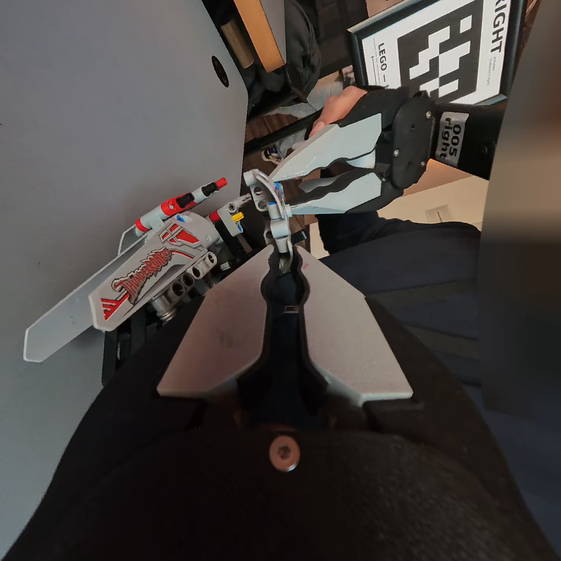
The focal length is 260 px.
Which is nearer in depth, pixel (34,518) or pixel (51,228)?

Between pixel (34,518) and pixel (51,228), the one closer to the camera is pixel (34,518).

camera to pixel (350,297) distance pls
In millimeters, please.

Seen from the camera, pixel (350,297) lies at a depth of 94mm.

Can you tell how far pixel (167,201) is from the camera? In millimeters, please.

Pixel (167,201) lies at roughly 135mm from the camera.

